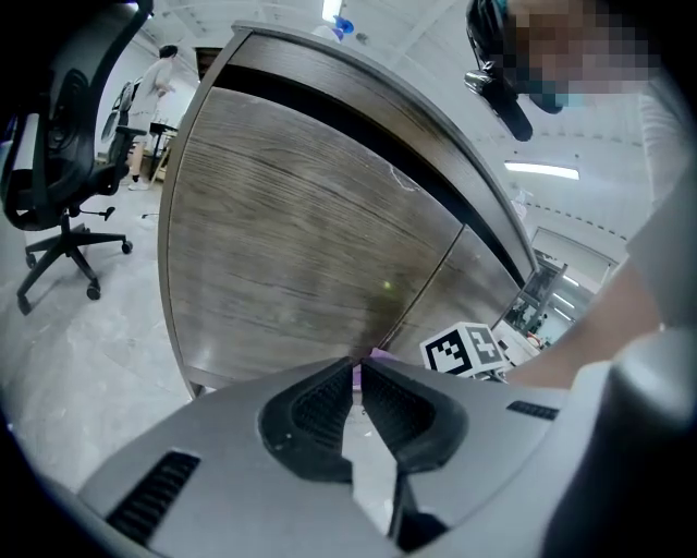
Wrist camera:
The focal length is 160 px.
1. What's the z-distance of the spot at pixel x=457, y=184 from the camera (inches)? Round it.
roughly 7 in
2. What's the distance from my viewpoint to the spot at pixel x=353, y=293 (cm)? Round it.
roughly 23 cm
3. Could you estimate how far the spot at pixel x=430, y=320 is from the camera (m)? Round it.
roughly 0.31 m
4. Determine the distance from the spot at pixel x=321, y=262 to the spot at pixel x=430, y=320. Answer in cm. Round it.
roughly 25 cm
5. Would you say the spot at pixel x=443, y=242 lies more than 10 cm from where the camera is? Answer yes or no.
yes
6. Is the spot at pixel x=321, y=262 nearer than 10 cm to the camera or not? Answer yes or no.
no
